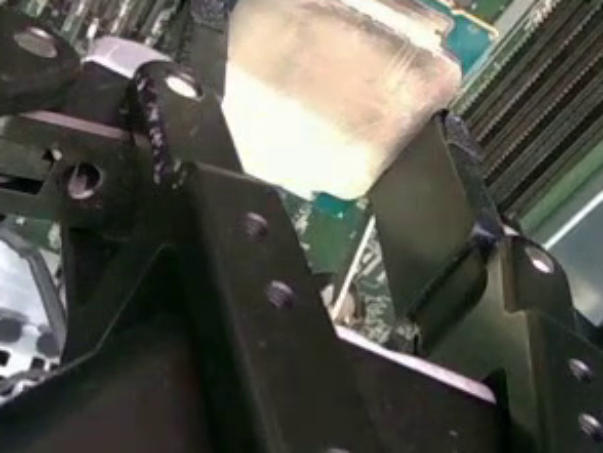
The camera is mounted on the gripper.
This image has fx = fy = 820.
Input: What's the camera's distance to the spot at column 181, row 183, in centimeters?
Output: 9.0
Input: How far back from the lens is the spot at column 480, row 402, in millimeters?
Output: 95
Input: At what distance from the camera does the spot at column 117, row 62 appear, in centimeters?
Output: 12.0
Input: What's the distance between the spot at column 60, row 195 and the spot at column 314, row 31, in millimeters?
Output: 55
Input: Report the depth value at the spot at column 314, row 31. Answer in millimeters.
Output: 137
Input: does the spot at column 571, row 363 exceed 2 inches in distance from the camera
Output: Yes
